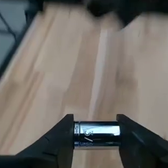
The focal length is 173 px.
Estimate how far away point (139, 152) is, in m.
0.072
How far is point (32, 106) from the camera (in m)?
0.312
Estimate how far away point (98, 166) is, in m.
0.254
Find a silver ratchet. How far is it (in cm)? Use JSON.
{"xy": [97, 134], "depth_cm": 9.4}
